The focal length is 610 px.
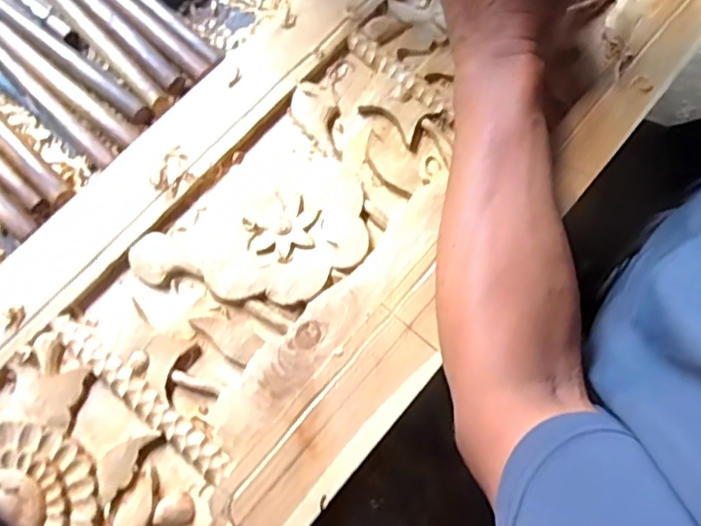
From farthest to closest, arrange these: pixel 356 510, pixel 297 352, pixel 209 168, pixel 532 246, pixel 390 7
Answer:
1. pixel 356 510
2. pixel 390 7
3. pixel 209 168
4. pixel 297 352
5. pixel 532 246

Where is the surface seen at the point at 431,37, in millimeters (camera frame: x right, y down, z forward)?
(61, -166, 463)

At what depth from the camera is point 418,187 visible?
0.43m

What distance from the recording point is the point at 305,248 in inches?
16.10

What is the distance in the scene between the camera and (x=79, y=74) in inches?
19.56

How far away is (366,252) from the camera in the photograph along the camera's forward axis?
408 mm

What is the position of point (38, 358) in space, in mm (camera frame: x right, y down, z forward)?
(-193, 60, 384)

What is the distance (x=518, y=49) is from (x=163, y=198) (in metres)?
0.25

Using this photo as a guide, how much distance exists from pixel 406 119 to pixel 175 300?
20.2cm

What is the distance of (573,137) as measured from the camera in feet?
1.43

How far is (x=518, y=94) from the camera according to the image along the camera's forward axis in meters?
0.39

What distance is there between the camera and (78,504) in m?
0.36

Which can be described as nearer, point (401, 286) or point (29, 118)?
point (401, 286)

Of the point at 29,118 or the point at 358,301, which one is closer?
the point at 358,301

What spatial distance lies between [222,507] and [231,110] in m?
0.27

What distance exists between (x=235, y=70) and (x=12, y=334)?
0.23 metres

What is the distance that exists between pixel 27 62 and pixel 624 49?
457mm

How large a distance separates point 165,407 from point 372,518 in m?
0.56

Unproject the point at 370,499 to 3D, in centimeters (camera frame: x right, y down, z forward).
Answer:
(2.8, 33.9, 85.3)

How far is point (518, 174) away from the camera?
0.37 m

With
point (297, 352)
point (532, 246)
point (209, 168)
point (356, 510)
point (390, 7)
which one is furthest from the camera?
point (356, 510)

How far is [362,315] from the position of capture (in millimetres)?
394

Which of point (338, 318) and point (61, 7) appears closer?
point (338, 318)
